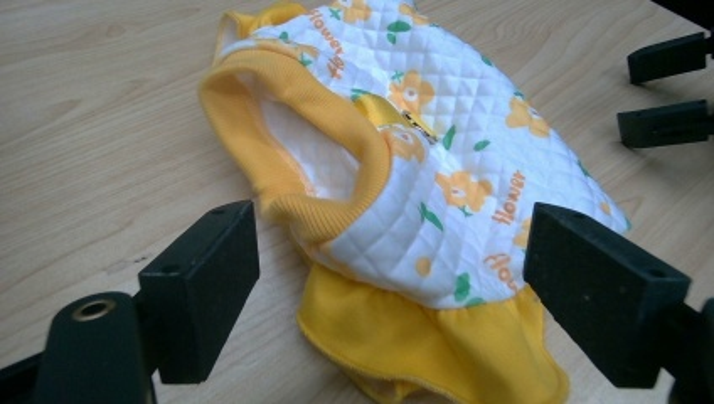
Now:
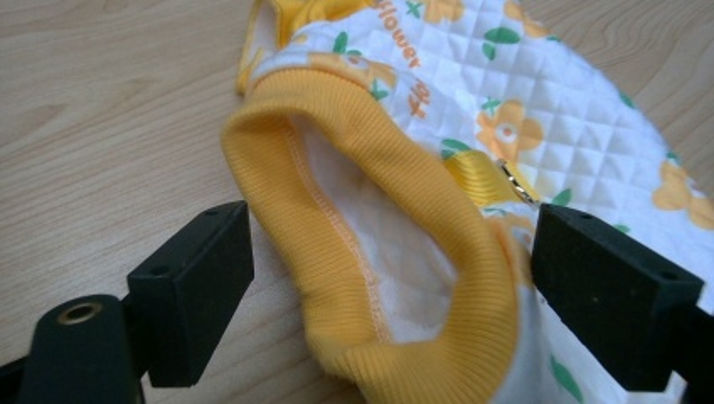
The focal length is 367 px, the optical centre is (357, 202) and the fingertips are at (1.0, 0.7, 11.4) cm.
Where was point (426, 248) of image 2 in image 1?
[343, 157]
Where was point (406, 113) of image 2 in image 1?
[327, 75]
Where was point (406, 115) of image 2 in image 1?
[327, 77]
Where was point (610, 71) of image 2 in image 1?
[500, 55]
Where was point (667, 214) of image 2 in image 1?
[515, 130]
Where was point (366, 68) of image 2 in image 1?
[295, 46]
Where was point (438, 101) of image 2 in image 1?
[352, 70]
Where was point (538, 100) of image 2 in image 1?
[427, 67]
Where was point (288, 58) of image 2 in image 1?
[242, 42]
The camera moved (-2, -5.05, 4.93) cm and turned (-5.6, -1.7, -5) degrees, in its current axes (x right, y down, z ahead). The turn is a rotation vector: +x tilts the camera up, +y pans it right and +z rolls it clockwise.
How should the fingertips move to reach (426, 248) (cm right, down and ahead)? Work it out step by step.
In image 1: (343, 157)
Lens distortion: small
Corrected for the turn = (343, 157) rotated by (5.6, 1.7, 5) degrees = (359, 120)
Parallax in y = 120 - 248 = -128 px
Pixels from centre = 120 - 202 = -82 px
Depth = (focal length × move down - pixels from centre × move ahead) / parallax = (367 × (-5.05) - (-82) × 4.93) / (-128) = (-1853.35 - (-404.26)) / (-128) = -1449.09 / (-128) = 11.3 cm
Right of the camera = (x - centre x) × depth / focal length = (426 - 357) × 11.3 / 367 = 2.1 cm
Down from the camera = (y - centre y) × depth / focal length = (248 - 202) × 11.3 / 367 = 1.4 cm
From the fingertips = (right, down, depth) - fingertips = (2.1, 1.4, 11.3) - (1.0, 0.7, 11.4) = (1.1, 0.7, -0.1) cm
If I closed now, would that point be between the fingertips? yes
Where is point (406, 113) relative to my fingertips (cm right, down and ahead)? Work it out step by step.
In image 1: (327, 75)
Lens distortion: small
Corrected for the turn = (327, 75) rotated by (5.6, 1.7, 5) degrees = (350, 32)
Parallax in y = 32 - 113 = -81 px
Pixels from centre = 32 - 202 = -170 px
Depth = (focal length × move down - pixels from centre × move ahead) / parallax = (367 × (-5.05) - (-170) × 4.93) / (-81) = (-1853.35 - (-838.1)) / (-81) = -1015.25 / (-81) = 12.5 cm
Right of the camera = (x - centre x) × depth / focal length = (406 - 357) × 12.5 / 367 = 1.7 cm
Down from the camera = (y - centre y) × depth / focal length = (113 - 202) × 12.5 / 367 = -3.0 cm
From the fingertips = (right, down, depth) - fingertips = (1.7, -3.0, 12.5) - (1.0, 0.7, 11.4) = (0.7, -3.7, 1.1) cm
If I closed now, would that point be between the fingertips? no
